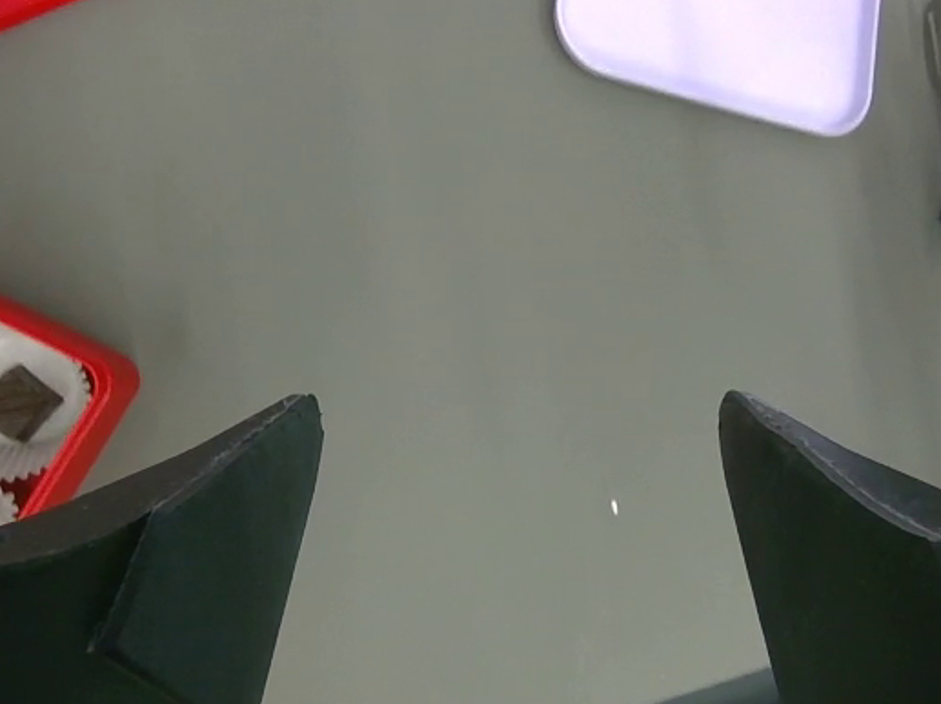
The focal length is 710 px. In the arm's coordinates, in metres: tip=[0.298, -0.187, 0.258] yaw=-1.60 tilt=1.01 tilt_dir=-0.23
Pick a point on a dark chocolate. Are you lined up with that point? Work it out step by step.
Dark chocolate: at (8, 406)
Going straight down, the gripper lands at: (383, 401)
Gap right in the picture ≈ -0.169 m
Gap up in the picture ≈ -0.002 m
Picture right, in the arm's axes = (cos(yaw), sin(yaw)) = (cos(-1.60), sin(-1.60)) = (-0.029, -1.000)
Picture up, in the arm's axes = (-sin(yaw), cos(yaw)) = (1.000, -0.029)
Move = gap right * picture right + gap up * picture up = -0.169 * (-0.029, -1.000) + (-0.002) * (1.000, -0.029) = (0.003, 0.169) m
Goal = tip + move = (0.298, -0.187) + (0.003, 0.169) = (0.301, -0.018) m
Length of the move = sqrt(0.003^2 + 0.169^2) = 0.169 m
Lined up (within 0.02 m)? 0.169 >= 0.02, so no
